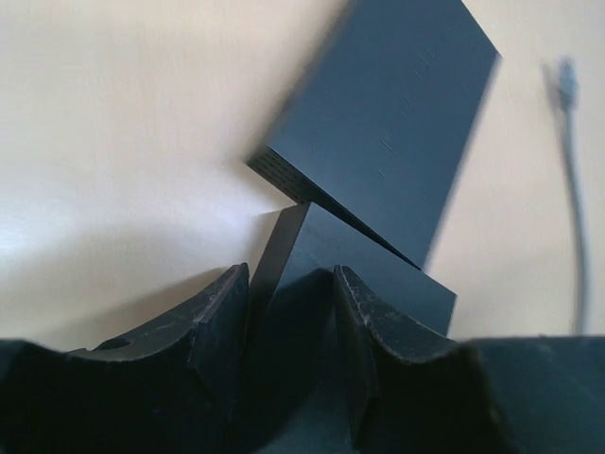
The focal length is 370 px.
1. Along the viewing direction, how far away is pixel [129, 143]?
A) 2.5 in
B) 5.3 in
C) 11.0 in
B
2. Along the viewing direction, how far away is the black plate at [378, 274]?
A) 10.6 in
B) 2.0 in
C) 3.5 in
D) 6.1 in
D
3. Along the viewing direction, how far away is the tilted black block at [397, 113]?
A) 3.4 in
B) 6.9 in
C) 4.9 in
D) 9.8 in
B
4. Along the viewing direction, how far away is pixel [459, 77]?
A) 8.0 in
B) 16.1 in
A
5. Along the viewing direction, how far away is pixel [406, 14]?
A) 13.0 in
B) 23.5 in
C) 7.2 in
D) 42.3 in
C
